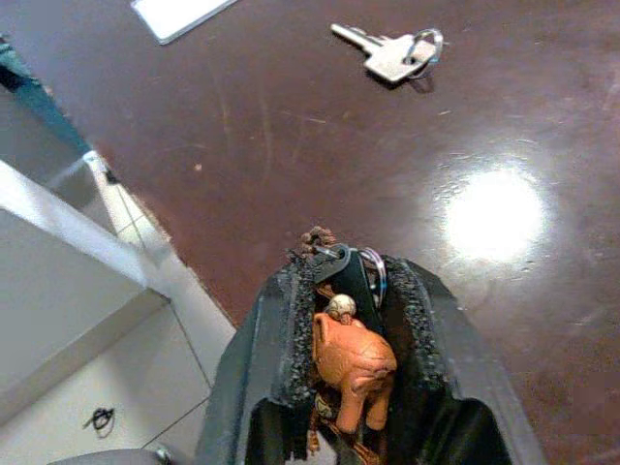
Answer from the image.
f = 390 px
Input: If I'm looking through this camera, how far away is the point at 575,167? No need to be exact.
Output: That's 13 cm.
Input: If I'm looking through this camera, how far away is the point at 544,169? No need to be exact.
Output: That's 13 cm.
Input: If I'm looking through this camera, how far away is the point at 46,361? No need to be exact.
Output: That's 89 cm.
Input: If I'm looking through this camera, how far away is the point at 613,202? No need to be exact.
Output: That's 12 cm.
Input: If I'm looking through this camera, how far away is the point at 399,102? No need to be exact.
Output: That's 16 cm.
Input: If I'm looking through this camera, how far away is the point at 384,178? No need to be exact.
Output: That's 14 cm.
